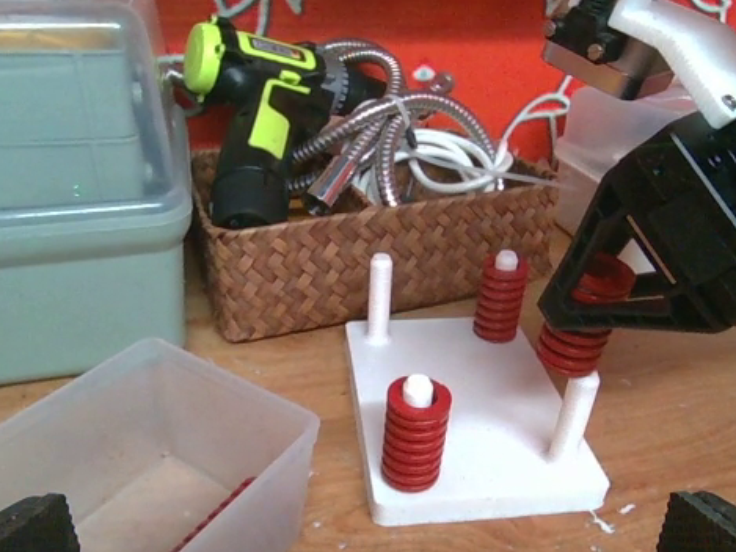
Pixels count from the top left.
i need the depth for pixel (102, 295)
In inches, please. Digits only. 13.7
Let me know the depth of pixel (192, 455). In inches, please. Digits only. 12.4
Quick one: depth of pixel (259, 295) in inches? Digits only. 15.8
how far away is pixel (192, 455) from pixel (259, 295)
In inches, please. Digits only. 4.7
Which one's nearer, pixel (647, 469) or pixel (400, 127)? pixel (647, 469)
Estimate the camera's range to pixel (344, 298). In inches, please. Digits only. 16.7
